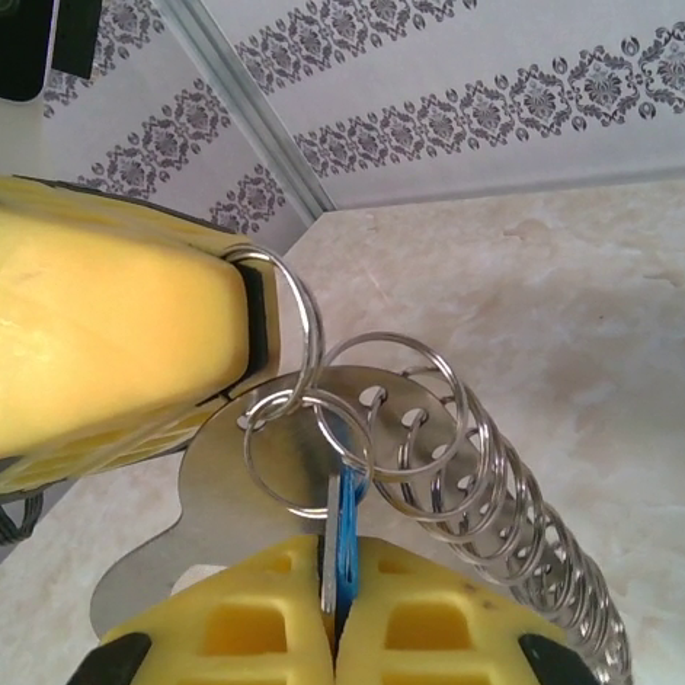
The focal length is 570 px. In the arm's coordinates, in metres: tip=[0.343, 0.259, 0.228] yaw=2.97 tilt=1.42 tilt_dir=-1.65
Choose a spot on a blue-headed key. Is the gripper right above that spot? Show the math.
Blue-headed key: pixel (345, 528)
Going straight down, the gripper lands at: (338, 571)
Offset right in the picture ≈ 0.009 m
Offset up in the picture ≈ -0.004 m
Picture right, in the arm's axes = (cos(yaw), sin(yaw)) = (cos(2.97), sin(2.97)) = (-0.985, 0.171)
Picture up, in the arm's axes = (-sin(yaw), cos(yaw)) = (-0.171, -0.985)
Move = offset right × picture right + offset up × picture up = 0.009 × (-0.985, 0.171) + (-0.004) × (-0.171, -0.985) = (-0.008, 0.005) m
New position = tip + move = (0.343, 0.259) + (-0.008, 0.005) = (0.335, 0.264) m
Distance to move = √((-0.008)² + 0.005²) = 0.009 m
Lined up (within 0.02 m)? 0.009 < 0.02, so yes
